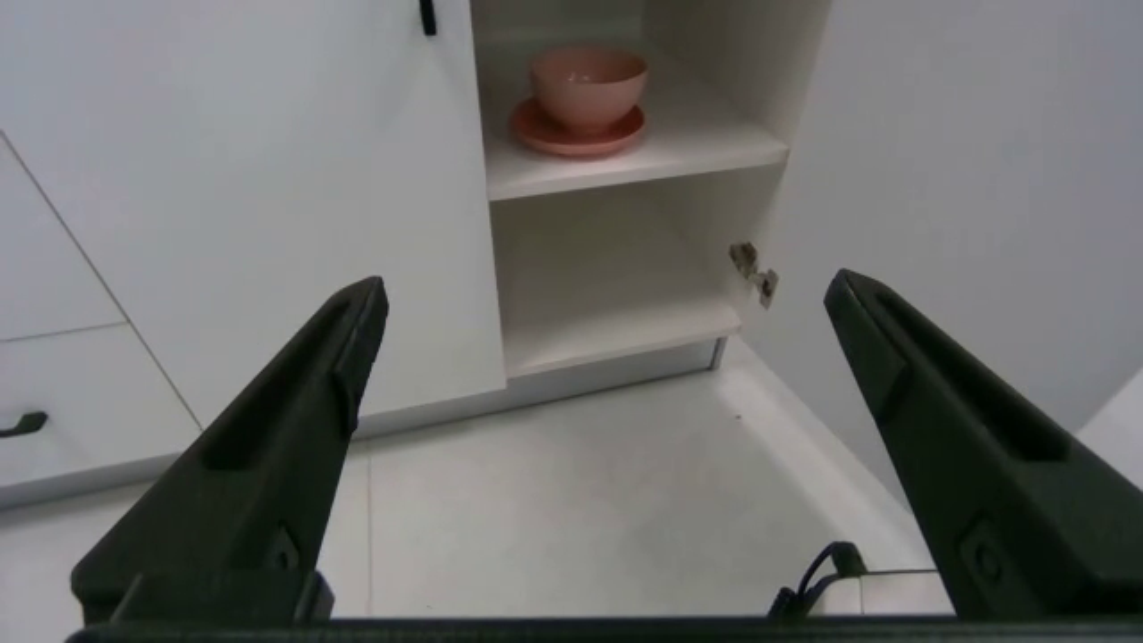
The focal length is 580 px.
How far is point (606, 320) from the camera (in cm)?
87.5
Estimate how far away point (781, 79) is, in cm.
67.9
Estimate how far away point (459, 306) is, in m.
0.696
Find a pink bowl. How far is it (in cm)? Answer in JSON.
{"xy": [600, 100], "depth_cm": 66.2}
